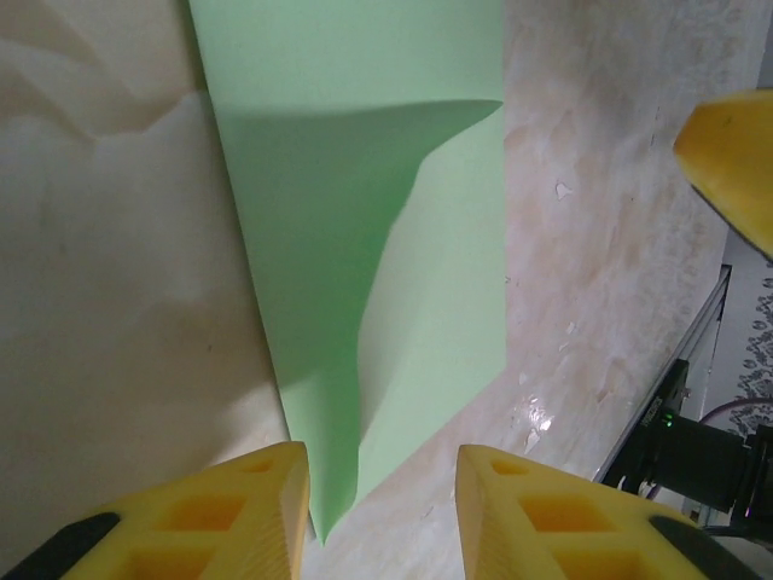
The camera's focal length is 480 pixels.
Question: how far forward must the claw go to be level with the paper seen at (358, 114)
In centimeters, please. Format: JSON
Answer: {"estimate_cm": 4.3}

